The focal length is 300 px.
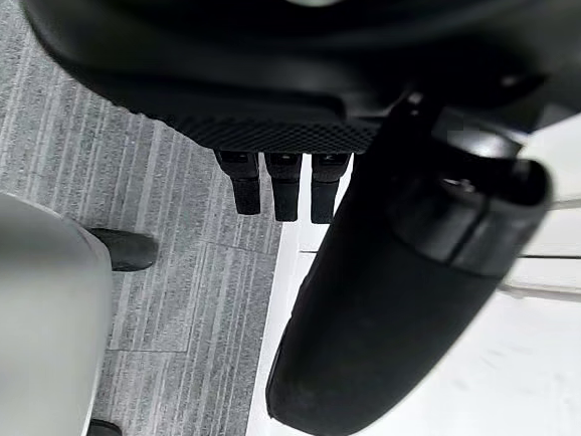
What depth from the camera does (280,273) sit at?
24.69 inches

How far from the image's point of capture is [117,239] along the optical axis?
515 mm

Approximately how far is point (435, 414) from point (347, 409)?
10.79 inches

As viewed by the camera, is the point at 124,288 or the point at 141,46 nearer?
the point at 141,46

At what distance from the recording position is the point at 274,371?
2.83 inches

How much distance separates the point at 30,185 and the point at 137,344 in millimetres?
310

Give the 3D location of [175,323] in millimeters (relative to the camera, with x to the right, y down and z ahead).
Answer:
(-218, 202, 566)

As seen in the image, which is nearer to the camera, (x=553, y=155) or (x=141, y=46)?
(x=141, y=46)

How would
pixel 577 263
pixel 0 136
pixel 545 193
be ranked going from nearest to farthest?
1. pixel 545 193
2. pixel 577 263
3. pixel 0 136

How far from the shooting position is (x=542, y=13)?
0.041m

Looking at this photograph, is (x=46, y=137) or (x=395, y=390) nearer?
(x=395, y=390)

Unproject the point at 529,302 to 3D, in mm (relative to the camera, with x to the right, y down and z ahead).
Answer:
(185, 66, 223)

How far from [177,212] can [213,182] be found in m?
0.091

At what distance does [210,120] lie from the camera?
0.070 metres

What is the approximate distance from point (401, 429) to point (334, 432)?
297 millimetres

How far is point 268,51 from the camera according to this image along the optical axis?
4.6cm

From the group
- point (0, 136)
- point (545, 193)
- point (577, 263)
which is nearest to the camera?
point (545, 193)

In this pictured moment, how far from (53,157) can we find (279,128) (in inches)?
22.67

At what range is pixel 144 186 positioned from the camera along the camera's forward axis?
0.556 m

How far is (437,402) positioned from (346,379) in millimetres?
279

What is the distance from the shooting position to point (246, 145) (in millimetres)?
87

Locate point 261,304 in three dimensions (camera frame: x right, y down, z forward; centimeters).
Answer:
(-6.1, 18.8, 64.0)

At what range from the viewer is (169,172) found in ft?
1.885
